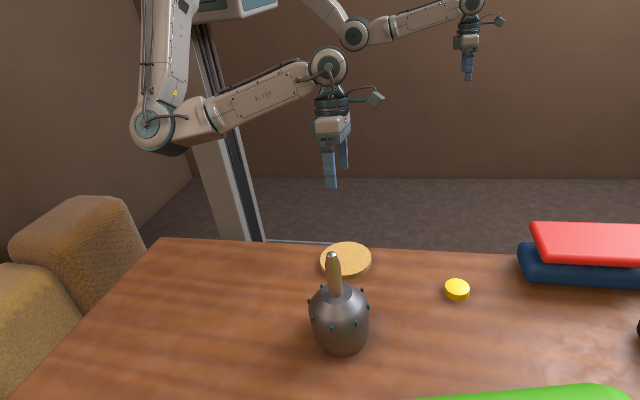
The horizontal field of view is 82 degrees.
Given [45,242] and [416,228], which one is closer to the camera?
[45,242]

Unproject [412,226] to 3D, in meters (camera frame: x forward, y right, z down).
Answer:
(2.170, 0.542, 0.155)

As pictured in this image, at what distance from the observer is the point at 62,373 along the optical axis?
654 millimetres

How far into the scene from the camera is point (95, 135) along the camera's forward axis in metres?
2.16

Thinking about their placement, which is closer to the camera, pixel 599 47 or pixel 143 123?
pixel 143 123

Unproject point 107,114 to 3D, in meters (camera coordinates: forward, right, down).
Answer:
(2.241, -1.286, -0.518)

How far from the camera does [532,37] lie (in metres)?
2.03

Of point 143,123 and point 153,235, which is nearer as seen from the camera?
point 143,123

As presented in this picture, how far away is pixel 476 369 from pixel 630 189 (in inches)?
92.16

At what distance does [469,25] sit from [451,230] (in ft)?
4.05

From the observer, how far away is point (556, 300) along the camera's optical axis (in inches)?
25.98

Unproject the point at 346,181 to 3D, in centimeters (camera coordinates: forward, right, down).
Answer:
(272.9, 19.5, -13.6)

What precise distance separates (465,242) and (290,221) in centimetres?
104.6

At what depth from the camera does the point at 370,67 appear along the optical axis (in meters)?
2.31

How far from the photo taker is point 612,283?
2.134ft

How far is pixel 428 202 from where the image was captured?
7.756 feet

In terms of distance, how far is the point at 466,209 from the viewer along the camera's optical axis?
2.25m

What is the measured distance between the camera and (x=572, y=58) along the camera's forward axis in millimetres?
2040

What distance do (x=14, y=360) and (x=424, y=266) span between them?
5.272 ft

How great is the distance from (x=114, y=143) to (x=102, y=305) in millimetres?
1806

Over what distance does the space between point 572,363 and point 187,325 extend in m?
0.66

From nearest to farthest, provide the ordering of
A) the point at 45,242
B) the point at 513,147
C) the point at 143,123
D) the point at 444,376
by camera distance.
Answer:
1. the point at 444,376
2. the point at 143,123
3. the point at 45,242
4. the point at 513,147

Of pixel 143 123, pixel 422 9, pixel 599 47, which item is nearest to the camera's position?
pixel 143 123
